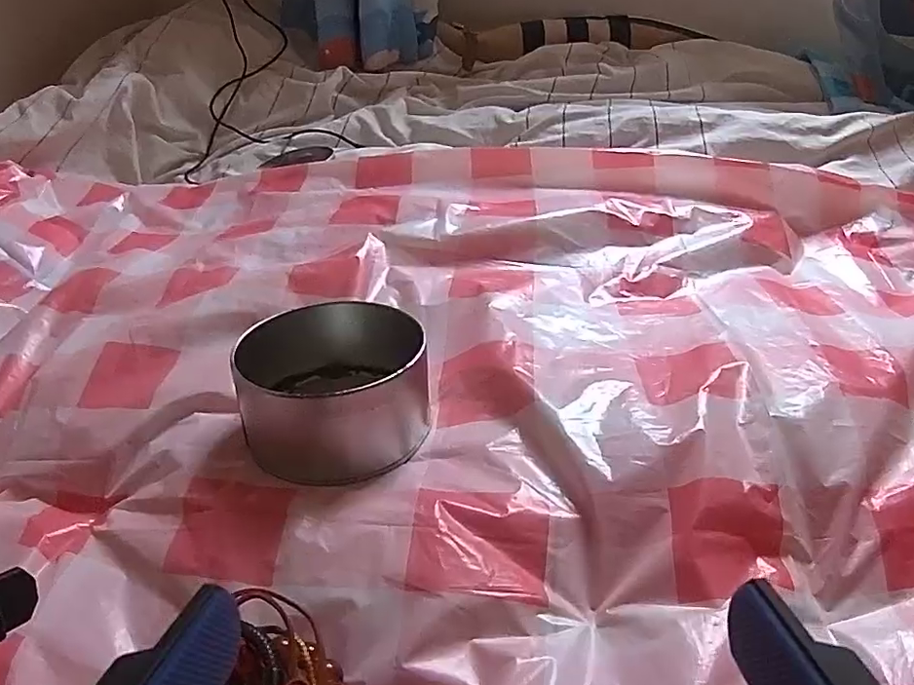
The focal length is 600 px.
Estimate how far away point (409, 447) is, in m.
0.29
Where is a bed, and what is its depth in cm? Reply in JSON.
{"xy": [579, 122], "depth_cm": 64.3}
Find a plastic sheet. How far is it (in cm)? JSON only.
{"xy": [676, 551], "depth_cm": 22.8}
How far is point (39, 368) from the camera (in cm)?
33.0
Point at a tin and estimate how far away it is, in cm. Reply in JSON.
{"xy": [332, 395], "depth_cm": 24.9}
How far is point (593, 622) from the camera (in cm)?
21.8
